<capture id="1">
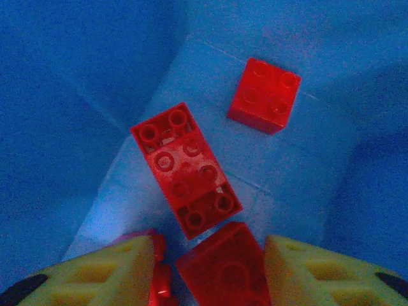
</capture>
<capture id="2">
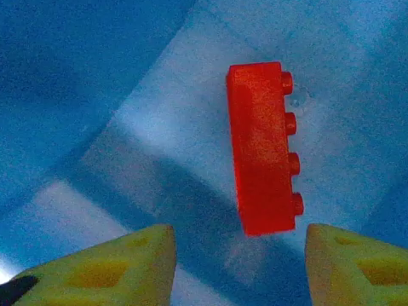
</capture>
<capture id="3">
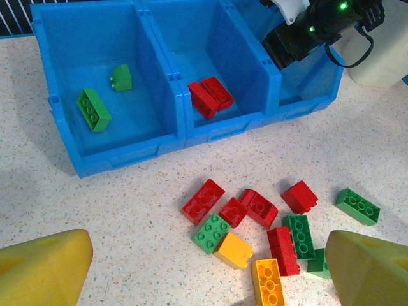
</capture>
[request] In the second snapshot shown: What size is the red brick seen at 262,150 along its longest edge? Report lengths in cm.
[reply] 6.3 cm
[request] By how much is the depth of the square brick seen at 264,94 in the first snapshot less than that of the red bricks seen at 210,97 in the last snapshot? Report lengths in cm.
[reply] 29.6 cm
